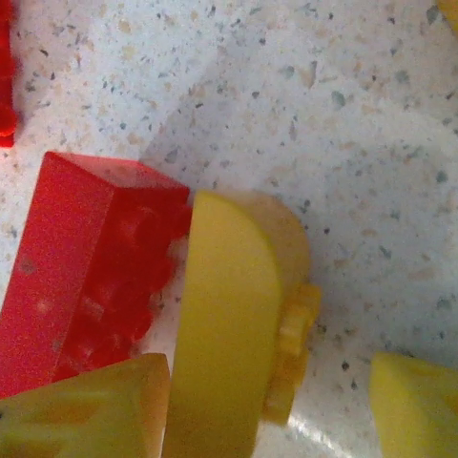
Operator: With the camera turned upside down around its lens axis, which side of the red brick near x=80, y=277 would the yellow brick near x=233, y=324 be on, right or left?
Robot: left
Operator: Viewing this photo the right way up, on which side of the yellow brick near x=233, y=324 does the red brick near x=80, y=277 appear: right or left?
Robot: left
